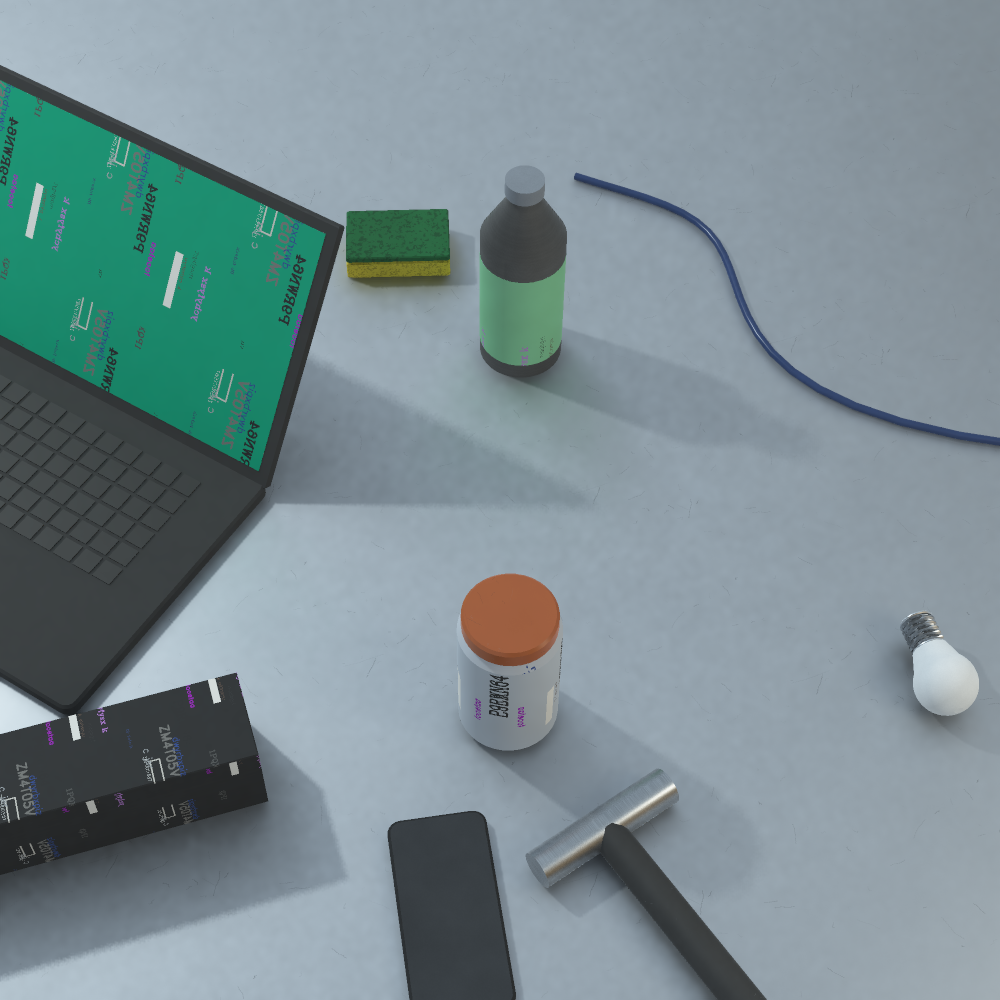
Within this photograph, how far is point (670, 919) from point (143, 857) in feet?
1.168

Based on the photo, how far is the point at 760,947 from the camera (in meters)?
1.186

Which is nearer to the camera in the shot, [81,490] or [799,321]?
[81,490]

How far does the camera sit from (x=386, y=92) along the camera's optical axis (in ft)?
5.484

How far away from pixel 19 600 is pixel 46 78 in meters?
0.588

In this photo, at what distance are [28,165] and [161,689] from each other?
433 millimetres

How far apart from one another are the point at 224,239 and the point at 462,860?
1.613 ft

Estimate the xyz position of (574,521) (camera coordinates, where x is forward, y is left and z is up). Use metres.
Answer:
(1.386, -0.057, -0.017)

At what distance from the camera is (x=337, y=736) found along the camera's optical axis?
1.275 metres

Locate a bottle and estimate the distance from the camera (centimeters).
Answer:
(522, 278), 137.6 centimeters

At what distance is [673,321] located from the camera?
150.8cm

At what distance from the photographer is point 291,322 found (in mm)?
1340

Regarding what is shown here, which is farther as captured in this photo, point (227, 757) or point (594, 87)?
point (594, 87)

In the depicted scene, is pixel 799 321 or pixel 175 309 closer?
pixel 175 309

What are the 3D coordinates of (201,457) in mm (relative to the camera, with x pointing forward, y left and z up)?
(1405, 232, 33)

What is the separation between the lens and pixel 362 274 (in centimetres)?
152.9

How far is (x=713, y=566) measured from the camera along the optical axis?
4.472 feet

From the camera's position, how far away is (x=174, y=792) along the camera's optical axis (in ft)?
3.919

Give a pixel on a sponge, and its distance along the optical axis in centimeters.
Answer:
(397, 243), 152.3 centimeters
